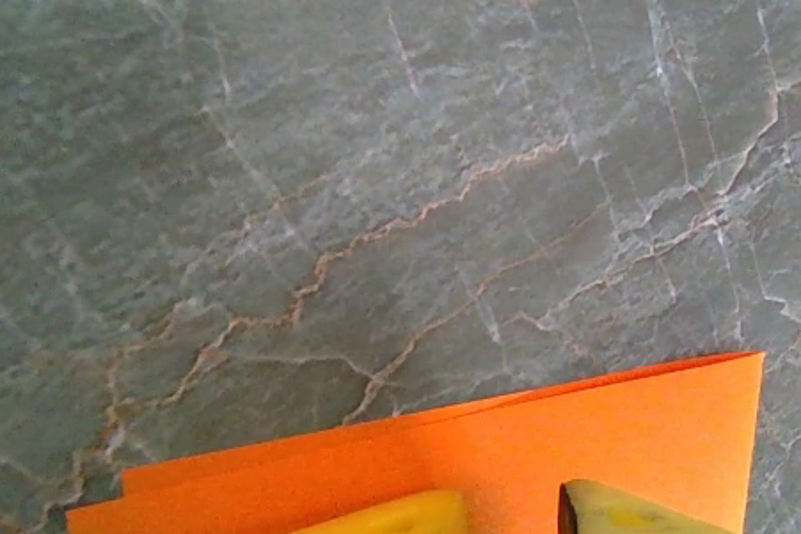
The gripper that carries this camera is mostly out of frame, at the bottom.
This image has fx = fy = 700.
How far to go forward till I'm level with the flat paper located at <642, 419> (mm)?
17
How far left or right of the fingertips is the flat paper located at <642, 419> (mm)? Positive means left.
-22
